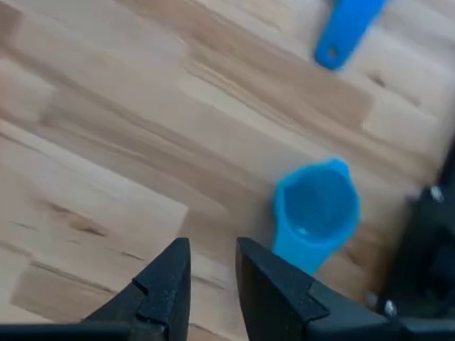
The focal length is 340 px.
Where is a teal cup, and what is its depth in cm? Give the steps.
Pixel: (315, 214)
Edge pixels: (316, 163), (316, 271)
Size in pixels = 271 − 163 = 108 px
True size ≈ 8.8 cm
Depth = focal length × true size / size in pixels = 340 × 8.8 / 108 = 27.7 cm
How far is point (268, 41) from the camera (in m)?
0.306
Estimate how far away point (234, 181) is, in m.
0.300
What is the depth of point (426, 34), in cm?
32.1
